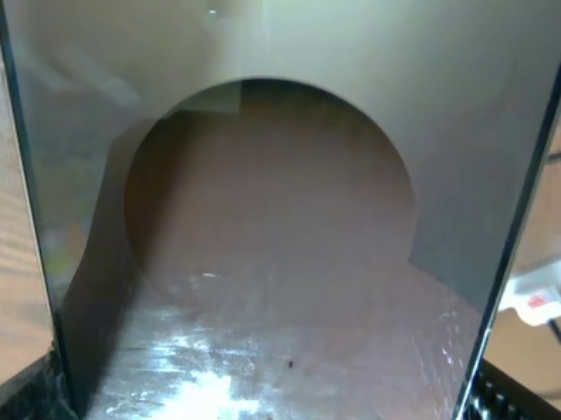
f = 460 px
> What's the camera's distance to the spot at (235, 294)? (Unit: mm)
78
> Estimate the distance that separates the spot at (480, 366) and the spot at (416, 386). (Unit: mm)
13
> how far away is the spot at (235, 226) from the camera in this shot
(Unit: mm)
74
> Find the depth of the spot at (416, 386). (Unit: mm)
85
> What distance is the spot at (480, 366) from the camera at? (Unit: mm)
86
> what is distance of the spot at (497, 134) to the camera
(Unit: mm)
68
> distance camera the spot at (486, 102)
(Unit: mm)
67
